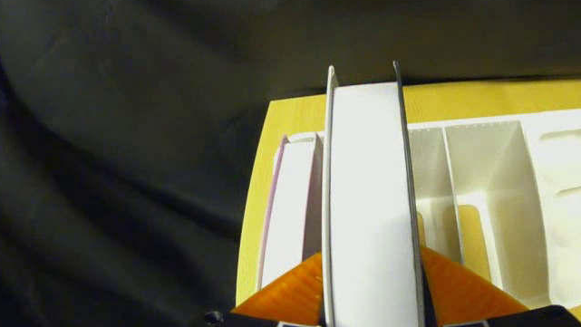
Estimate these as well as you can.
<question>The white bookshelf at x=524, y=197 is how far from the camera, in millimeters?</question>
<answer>Around 215 millimeters</answer>
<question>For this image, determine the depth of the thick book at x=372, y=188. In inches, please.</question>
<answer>Around 5.1 inches</answer>
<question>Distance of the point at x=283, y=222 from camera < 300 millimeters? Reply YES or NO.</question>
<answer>YES</answer>
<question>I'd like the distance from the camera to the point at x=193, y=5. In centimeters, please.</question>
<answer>Around 31.6 centimeters</answer>
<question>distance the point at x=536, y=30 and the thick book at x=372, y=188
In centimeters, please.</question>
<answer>Around 41.1 centimeters</answer>
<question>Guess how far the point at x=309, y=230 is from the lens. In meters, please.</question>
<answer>Around 0.180 meters</answer>
